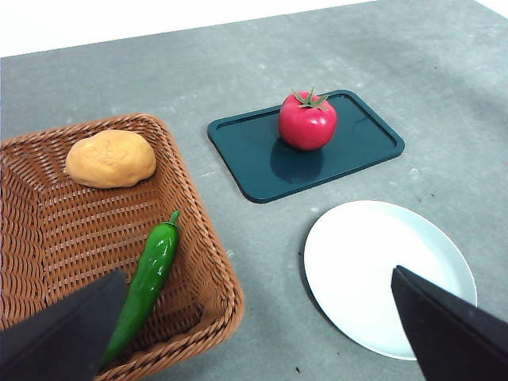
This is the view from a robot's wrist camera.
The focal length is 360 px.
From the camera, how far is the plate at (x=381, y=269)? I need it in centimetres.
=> approx. 41.0 cm
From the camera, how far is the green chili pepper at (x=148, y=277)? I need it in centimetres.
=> approx. 33.8 cm
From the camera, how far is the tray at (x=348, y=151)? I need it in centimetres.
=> approx. 53.6 cm
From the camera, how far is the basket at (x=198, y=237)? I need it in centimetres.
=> approx. 35.5 cm
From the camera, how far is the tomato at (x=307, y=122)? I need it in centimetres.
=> approx. 47.9 cm
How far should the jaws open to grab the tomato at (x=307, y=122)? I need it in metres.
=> approx. 0.082 m
